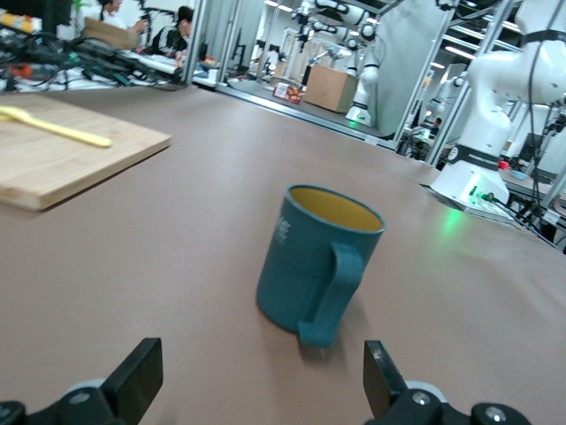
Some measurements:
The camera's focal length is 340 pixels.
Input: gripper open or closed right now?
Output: The gripper is open, with its two black fingers spread wide apart.
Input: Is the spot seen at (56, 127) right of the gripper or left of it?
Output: Looks like left.
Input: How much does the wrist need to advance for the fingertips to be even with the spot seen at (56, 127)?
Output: Still 0.292 metres.
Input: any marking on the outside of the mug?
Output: Yes, there's a small light-colored marking on its side, near the rim.
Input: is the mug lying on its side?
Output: No, it's upright.
